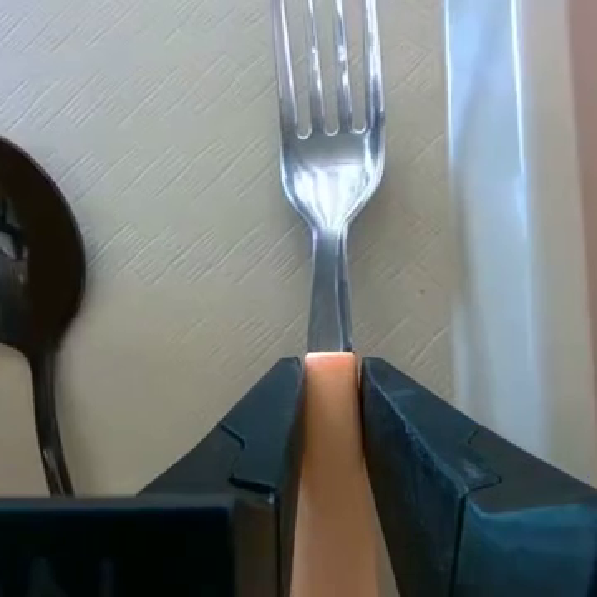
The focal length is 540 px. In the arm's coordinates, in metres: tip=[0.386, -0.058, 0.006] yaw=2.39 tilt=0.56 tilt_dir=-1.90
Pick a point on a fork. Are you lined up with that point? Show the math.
Fork: at (329, 151)
Going straight down, the gripper lands at: (345, 385)
Offset right in the image ~ -0.004 m
Offset up in the image ~ 0.052 m
Image right, in the arm's axes = (cos(yaw), sin(yaw)) = (cos(2.39), sin(2.39)) = (-0.731, 0.683)
Image up, in the arm's axes = (-sin(yaw), cos(yaw)) = (-0.683, -0.731)
Move = offset right * image right + offset up * image up = -0.004 * (-0.731, 0.683) + 0.052 * (-0.683, -0.731) = (-0.033, -0.041) m
Target = tip + move = (0.386, -0.058) + (-0.033, -0.041) = (0.353, -0.099) m
Length of the move = sqrt((-0.033)**2 + (-0.041)**2) = 0.053 m
Lined up (within 0.02 m)? 0.053 >= 0.02, so no
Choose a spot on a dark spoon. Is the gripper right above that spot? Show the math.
Dark spoon: at (5, 234)
Going straight down, the gripper lands at: (345, 385)
Offset right in the image ~ -0.079 m
Offset up in the image ~ 0.035 m
Image right, in the arm's axes = (cos(yaw), sin(yaw)) = (cos(2.39), sin(2.39)) = (-0.731, 0.683)
Image up, in the arm's axes = (-sin(yaw), cos(yaw)) = (-0.683, -0.731)
Move = offset right * image right + offset up * image up = -0.079 * (-0.731, 0.683) + 0.035 * (-0.683, -0.731) = (0.034, -0.080) m
Target = tip + move = (0.386, -0.058) + (0.034, -0.080) = (0.420, -0.138) m
Length of the move = sqrt(0.034**2 + (-0.080)**2) = 0.087 m
Lined up (within 0.02 m)? 0.087 >= 0.02, so no
